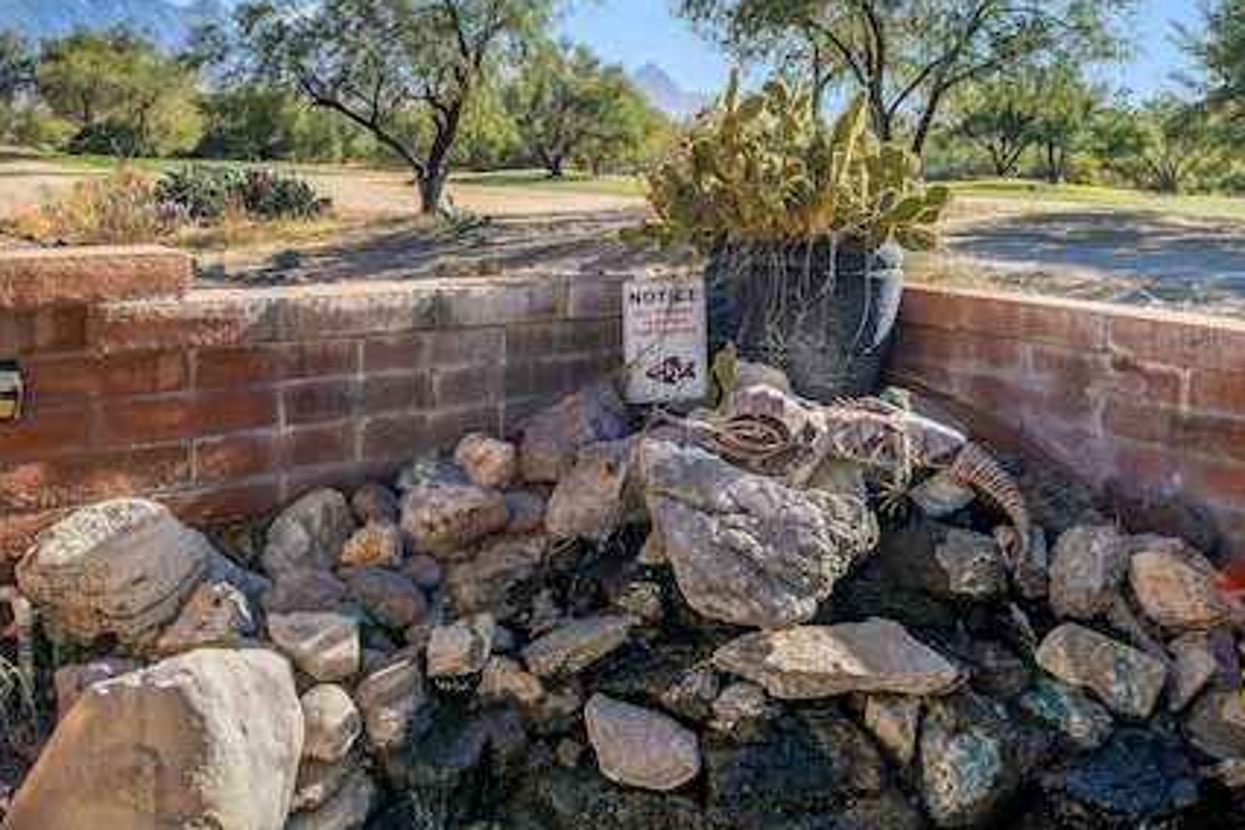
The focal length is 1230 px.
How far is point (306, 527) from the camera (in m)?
3.09
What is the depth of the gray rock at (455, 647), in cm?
272.9
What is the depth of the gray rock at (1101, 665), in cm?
267.6
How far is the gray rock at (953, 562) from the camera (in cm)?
286.3
